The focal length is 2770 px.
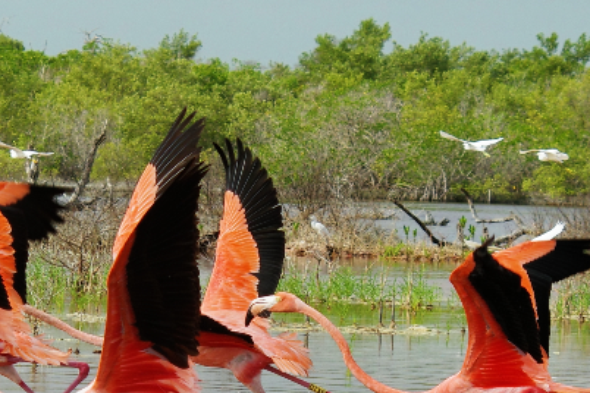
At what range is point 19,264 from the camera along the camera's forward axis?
63.9 ft

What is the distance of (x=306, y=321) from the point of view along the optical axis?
41.6 meters

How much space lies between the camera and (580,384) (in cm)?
2756

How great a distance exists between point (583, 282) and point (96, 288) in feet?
25.7

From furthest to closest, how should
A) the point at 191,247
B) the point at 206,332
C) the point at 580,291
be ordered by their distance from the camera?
the point at 580,291
the point at 206,332
the point at 191,247

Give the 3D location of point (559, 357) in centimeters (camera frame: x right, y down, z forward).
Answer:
(317, 192, 3307)

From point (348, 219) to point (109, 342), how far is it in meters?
58.2

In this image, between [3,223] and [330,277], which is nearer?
[3,223]

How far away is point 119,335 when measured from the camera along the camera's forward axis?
1354 cm

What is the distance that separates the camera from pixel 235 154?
2044cm

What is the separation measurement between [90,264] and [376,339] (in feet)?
26.3

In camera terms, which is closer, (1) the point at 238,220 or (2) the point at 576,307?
(1) the point at 238,220

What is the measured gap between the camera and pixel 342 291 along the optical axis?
44.1 m

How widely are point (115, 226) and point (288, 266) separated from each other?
788cm

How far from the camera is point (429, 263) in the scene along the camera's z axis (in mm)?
68723

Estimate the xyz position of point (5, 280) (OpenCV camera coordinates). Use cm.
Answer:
(-199, 58, 1897)

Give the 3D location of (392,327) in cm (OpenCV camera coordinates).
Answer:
(137, 184, 3877)

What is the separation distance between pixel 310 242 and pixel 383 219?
15.6 metres

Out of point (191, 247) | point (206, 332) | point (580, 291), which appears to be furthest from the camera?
point (580, 291)

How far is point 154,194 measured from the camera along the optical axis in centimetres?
1216

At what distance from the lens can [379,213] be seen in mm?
76518

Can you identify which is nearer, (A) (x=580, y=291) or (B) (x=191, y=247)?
(B) (x=191, y=247)

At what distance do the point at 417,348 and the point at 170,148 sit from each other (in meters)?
22.6
